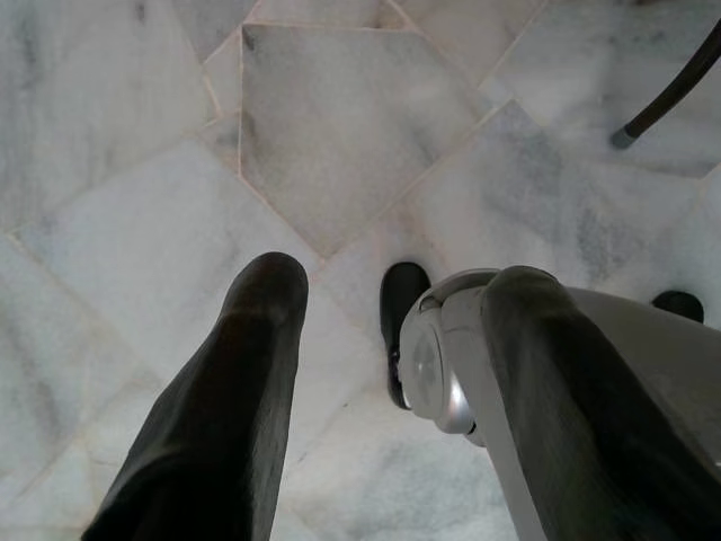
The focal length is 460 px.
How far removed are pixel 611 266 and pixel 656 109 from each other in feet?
0.654

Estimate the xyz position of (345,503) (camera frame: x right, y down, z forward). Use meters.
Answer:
(-0.024, 0.325, 0.633)

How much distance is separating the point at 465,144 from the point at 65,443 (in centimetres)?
69.8

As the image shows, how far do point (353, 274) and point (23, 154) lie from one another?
495 mm

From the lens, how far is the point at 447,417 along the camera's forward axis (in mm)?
275

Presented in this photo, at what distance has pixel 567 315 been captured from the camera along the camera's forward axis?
79 millimetres

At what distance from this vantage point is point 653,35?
0.592 m

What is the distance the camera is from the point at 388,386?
623mm

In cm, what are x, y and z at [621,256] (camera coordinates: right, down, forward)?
(34.5, -1.6, 60.7)

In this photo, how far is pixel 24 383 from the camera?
25.65 inches

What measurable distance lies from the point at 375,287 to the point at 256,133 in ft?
0.868

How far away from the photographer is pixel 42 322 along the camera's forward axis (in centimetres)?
64.7

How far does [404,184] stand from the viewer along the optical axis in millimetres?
616

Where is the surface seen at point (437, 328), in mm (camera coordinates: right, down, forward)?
(46, 37, 283)

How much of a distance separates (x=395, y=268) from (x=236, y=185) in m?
0.245

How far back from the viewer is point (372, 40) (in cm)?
61.0

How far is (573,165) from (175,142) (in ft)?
1.770

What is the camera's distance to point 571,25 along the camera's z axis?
0.597m
